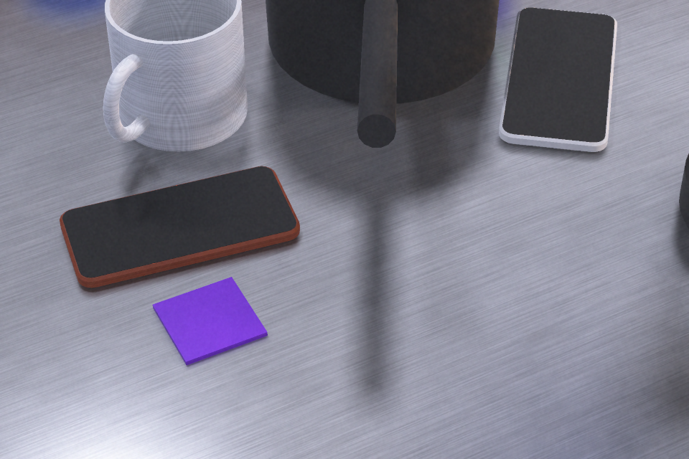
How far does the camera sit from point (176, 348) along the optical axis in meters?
0.95

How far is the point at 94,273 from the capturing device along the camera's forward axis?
3.223 feet

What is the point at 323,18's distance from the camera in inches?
42.32

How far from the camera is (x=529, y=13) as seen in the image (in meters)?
1.18

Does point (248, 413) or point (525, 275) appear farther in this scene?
point (525, 275)

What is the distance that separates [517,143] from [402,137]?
0.08 meters

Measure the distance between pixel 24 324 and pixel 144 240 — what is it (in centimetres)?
9.3

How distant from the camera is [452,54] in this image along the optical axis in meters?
1.10

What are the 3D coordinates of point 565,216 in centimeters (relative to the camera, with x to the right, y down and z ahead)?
(14.1, -0.8, 102.9)

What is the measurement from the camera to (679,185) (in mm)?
1051

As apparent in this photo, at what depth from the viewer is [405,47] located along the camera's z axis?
108.0cm

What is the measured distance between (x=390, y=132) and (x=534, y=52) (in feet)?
0.86

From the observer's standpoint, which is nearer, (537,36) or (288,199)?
(288,199)

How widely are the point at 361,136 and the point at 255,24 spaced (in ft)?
0.97

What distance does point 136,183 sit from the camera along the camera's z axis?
1.05 m

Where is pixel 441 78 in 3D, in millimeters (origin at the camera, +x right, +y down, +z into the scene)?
(66, -104, 1110)

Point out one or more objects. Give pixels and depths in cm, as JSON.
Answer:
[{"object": "mug", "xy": [175, 74], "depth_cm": 103.4}, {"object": "phone", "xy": [177, 226], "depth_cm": 101.3}]
